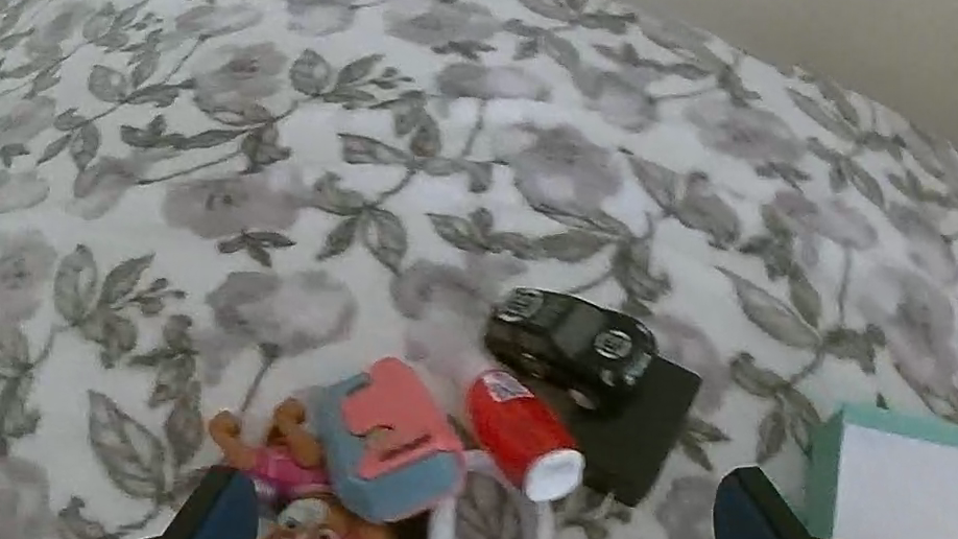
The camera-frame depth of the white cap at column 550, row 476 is 20.0 centimeters.
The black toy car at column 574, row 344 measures 3.2 centimeters across.
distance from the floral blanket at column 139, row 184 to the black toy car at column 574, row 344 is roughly 24.9 centimeters
